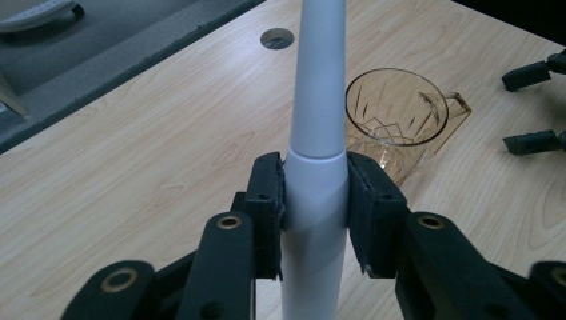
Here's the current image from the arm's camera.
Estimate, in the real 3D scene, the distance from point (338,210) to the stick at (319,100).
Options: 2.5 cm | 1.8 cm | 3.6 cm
3.6 cm
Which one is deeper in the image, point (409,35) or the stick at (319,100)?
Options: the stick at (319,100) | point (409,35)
point (409,35)
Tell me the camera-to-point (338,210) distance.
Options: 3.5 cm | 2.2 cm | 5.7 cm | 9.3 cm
9.3 cm
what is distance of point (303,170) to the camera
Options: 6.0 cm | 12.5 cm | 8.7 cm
8.7 cm
